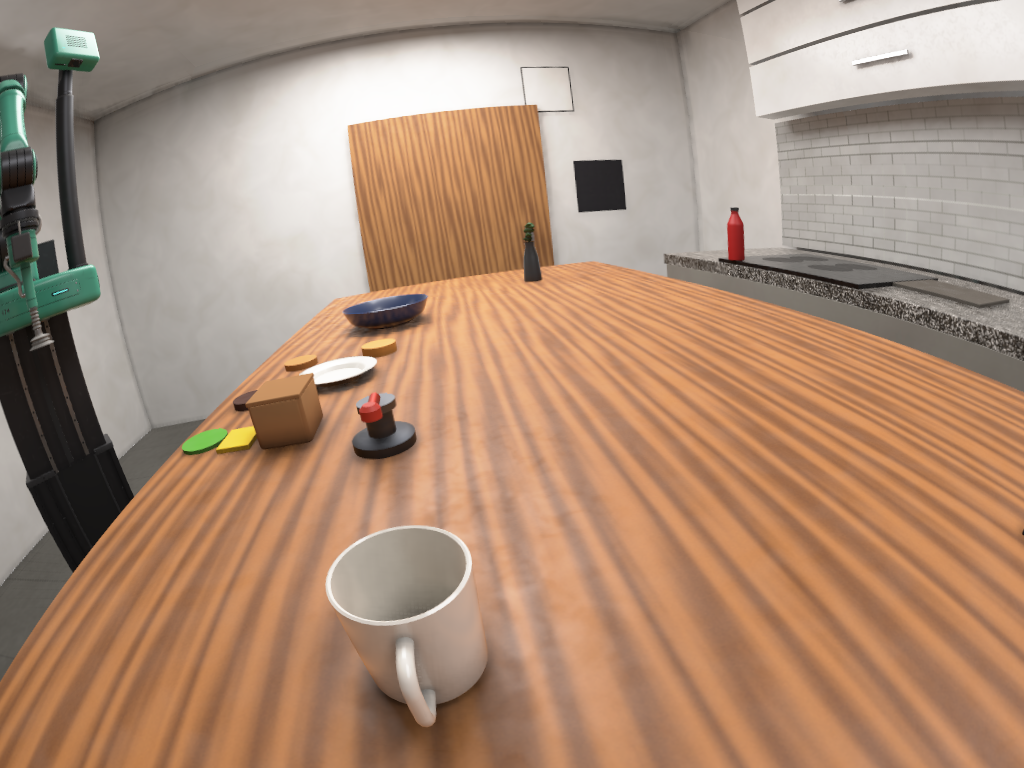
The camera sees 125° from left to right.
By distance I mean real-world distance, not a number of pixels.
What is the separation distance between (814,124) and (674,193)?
5.702 feet

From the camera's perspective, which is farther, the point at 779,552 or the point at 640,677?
the point at 779,552

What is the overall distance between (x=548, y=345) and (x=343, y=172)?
119.55 inches

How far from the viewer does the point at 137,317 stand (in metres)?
3.231

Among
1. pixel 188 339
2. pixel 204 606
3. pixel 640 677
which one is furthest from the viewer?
pixel 188 339

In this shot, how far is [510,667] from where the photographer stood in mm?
308

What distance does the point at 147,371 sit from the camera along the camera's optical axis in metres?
3.395

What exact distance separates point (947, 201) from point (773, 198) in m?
1.555

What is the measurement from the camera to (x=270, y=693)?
28.0 cm

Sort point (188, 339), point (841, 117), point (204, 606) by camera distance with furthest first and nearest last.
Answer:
point (188, 339) → point (841, 117) → point (204, 606)

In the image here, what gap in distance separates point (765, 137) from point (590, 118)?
1.474m

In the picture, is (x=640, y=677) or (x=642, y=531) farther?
(x=642, y=531)

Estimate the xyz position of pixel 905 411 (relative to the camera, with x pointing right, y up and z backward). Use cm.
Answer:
(63.3, -4.4, -56.8)

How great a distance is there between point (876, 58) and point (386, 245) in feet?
11.444

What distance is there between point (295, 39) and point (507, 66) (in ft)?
5.698

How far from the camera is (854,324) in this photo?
54.15 inches

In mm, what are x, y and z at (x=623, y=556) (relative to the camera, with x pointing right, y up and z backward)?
(105, -162, -413)

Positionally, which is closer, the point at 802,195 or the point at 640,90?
the point at 802,195

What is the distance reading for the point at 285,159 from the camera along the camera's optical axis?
10.332 feet

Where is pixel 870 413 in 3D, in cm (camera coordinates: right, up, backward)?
(56.2, -4.6, -58.6)

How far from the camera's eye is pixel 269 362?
1.317m

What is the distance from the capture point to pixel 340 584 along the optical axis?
292 mm

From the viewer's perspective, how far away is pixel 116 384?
10.069ft
